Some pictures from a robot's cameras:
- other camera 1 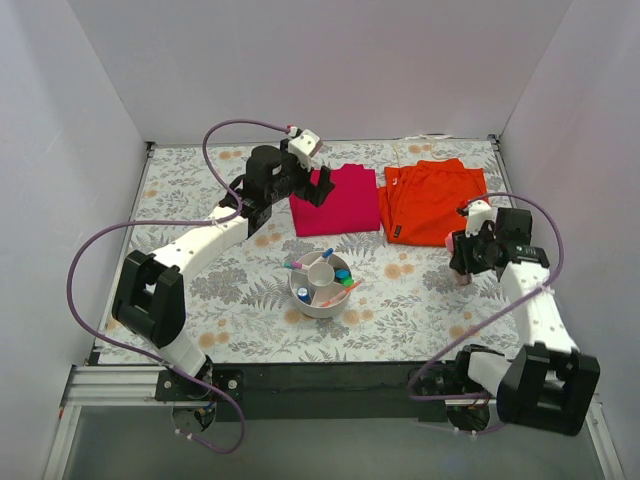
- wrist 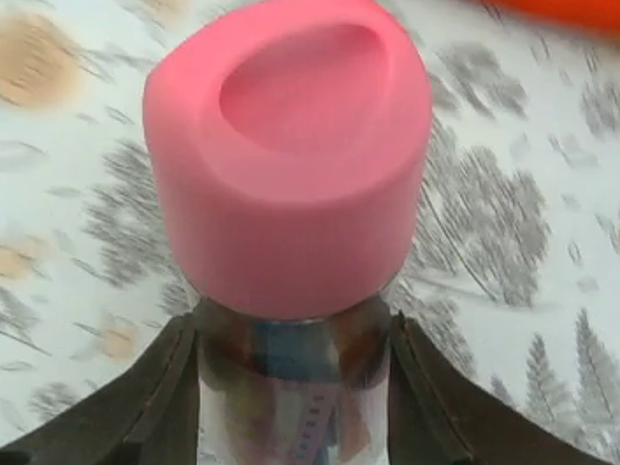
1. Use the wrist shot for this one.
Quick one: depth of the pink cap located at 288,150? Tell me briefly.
9 centimetres from the camera.
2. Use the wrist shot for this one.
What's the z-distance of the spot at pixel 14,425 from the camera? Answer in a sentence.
I'd estimate 25 centimetres.
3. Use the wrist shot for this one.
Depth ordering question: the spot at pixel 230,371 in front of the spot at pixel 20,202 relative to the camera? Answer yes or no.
yes
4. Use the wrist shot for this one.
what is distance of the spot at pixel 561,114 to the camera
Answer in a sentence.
The camera is 23 centimetres from the spot at pixel 561,114.
